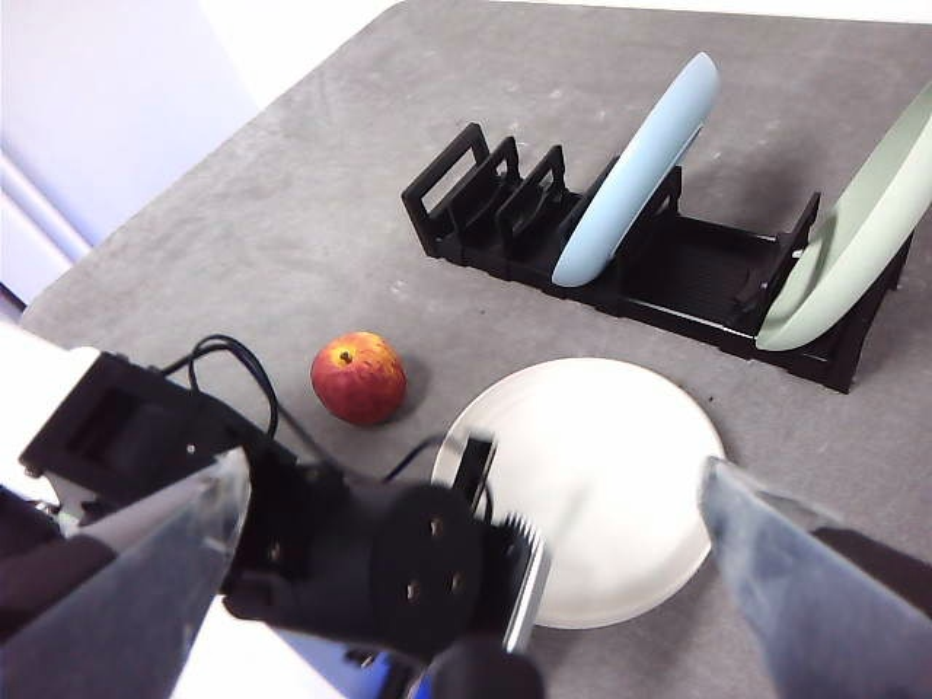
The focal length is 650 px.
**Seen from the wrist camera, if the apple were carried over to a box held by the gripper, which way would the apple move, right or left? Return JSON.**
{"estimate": "right"}

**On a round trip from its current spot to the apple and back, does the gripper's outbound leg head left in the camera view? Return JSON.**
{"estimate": "yes"}

